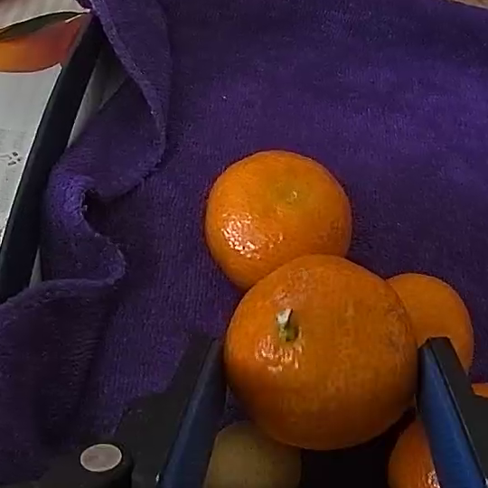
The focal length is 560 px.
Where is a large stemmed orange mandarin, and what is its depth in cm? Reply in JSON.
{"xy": [319, 351], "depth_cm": 10.2}
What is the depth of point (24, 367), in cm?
10.9
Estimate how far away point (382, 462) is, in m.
0.138
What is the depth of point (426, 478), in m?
0.113
